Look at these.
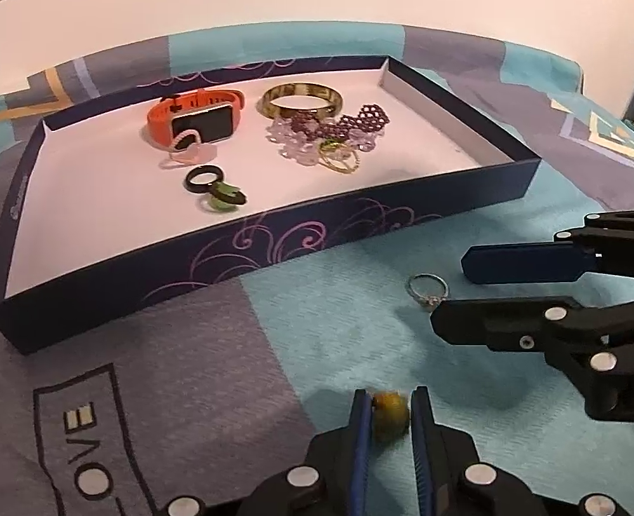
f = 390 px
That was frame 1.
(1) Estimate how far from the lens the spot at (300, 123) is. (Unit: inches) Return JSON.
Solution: {"value_in": 9.7}
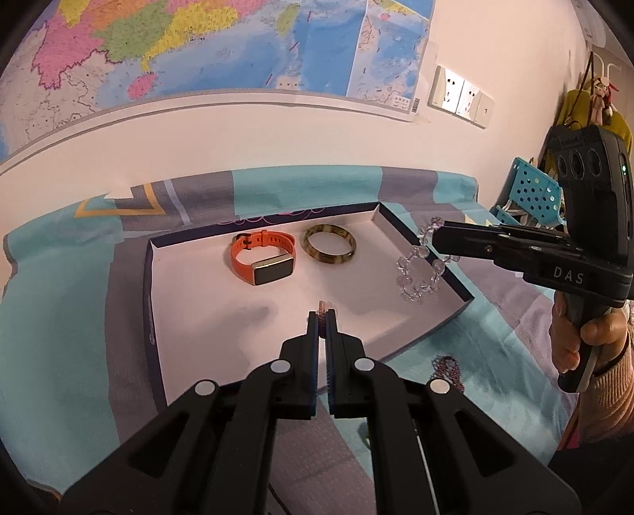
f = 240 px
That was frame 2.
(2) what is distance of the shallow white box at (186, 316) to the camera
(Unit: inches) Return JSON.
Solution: {"value_in": 7.3}
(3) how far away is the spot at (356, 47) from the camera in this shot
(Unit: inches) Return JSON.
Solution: {"value_in": 9.7}
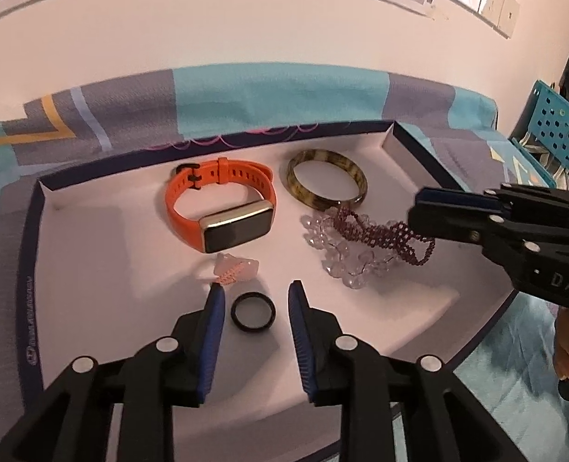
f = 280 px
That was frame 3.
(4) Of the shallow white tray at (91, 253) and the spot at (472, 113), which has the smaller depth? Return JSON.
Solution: {"value": "shallow white tray at (91, 253)"}
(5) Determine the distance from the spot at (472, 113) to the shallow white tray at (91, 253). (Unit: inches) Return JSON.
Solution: {"value_in": 23.4}
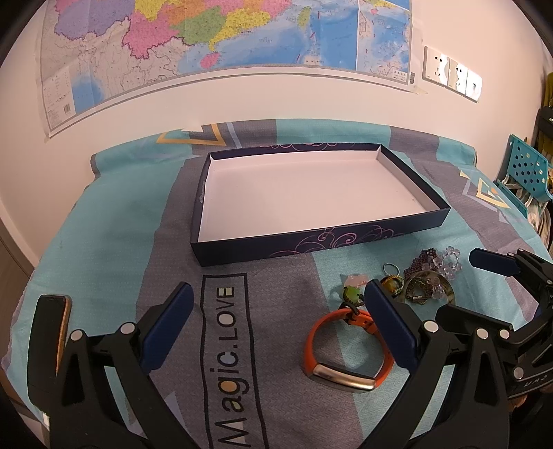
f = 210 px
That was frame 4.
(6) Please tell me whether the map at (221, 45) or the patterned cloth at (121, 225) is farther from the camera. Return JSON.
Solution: {"value": "map"}
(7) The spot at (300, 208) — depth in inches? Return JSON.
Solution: {"value_in": 9.7}
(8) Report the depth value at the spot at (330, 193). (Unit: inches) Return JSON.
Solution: {"value_in": 10.5}
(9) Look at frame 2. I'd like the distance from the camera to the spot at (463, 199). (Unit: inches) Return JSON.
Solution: {"value_in": 21.2}
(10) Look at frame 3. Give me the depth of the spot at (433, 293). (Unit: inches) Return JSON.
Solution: {"value_in": 6.6}
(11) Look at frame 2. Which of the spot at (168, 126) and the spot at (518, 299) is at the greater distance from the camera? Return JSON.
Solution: {"value": "spot at (518, 299)"}
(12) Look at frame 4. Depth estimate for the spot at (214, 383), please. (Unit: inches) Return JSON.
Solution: {"value_in": 4.3}
